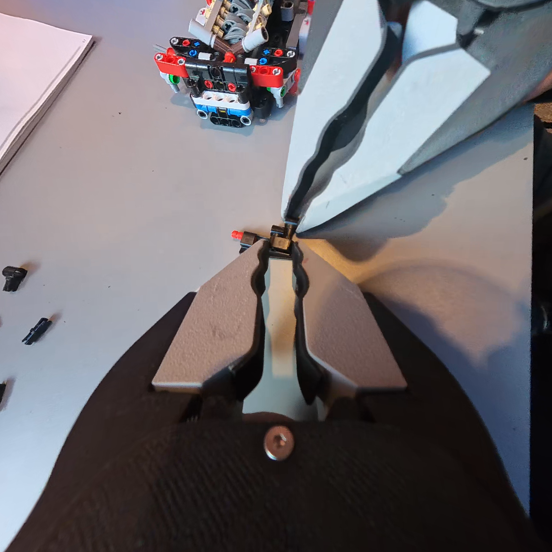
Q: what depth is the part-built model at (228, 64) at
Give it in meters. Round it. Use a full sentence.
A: The part-built model at (228, 64) lies at roughly 0.15 meters from the camera.
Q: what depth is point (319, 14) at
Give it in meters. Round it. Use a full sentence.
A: Point (319, 14) lies at roughly 0.10 meters from the camera.
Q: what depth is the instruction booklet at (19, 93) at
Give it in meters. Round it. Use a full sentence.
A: The instruction booklet at (19, 93) lies at roughly 0.20 meters from the camera.
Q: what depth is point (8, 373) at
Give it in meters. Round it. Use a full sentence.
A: Point (8, 373) lies at roughly 0.15 meters from the camera.
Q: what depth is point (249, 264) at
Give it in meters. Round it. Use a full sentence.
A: Point (249, 264) lies at roughly 0.11 meters from the camera.
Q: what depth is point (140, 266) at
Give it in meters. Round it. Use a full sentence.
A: Point (140, 266) lies at roughly 0.16 meters from the camera.
